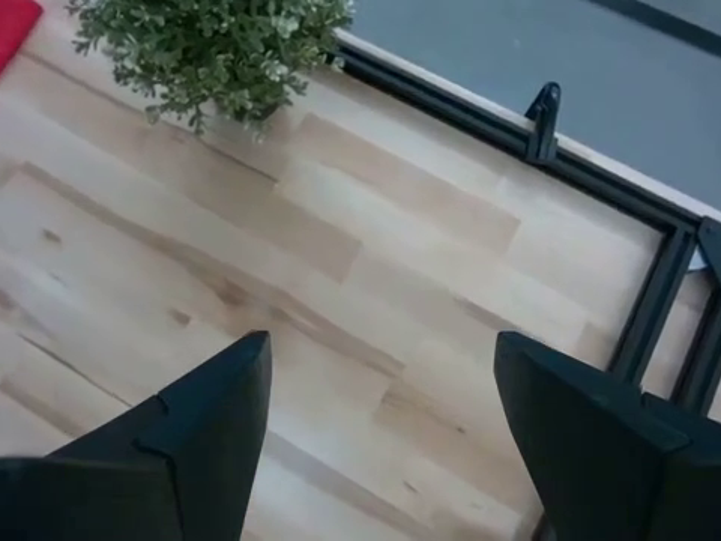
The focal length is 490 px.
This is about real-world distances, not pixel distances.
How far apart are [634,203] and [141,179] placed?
1.473 ft

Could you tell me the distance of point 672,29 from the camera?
1.638m

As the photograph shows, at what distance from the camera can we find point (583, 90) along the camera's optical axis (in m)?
1.540

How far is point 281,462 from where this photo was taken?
1.278ft

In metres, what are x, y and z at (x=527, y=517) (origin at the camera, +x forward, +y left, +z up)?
(0.383, -0.131, -0.194)

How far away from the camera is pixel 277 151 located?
45.9 centimetres

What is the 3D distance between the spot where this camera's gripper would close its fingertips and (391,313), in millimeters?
314

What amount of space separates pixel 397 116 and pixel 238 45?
191mm

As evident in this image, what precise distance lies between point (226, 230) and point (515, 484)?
1.062ft

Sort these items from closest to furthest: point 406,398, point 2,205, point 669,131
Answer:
1. point 406,398
2. point 2,205
3. point 669,131

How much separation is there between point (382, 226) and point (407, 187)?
0.045 meters

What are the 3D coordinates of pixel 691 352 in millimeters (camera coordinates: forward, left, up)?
(409, -275, -68)

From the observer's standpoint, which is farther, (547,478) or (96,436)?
(547,478)

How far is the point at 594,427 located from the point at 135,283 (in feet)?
1.380

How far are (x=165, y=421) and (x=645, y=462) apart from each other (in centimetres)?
6.3

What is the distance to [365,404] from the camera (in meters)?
0.402

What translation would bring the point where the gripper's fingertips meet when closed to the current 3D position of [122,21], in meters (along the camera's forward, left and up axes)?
(0.183, 0.153, 0.170)

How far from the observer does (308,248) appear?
43.5 centimetres

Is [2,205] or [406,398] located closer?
[406,398]

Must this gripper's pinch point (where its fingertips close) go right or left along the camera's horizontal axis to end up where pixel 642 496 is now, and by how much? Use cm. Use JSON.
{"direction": "right", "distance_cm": 2.9}

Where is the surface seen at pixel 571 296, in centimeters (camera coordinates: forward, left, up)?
(42.9, -18.4, -2.3)

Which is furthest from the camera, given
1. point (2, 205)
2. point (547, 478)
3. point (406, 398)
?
point (2, 205)

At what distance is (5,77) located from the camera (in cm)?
47.4

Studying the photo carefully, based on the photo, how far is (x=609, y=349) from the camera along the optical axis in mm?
418

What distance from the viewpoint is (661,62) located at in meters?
1.602

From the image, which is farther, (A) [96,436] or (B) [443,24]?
(B) [443,24]

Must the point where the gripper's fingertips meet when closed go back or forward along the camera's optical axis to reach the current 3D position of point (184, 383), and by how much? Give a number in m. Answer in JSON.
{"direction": "back", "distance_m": 0.032}
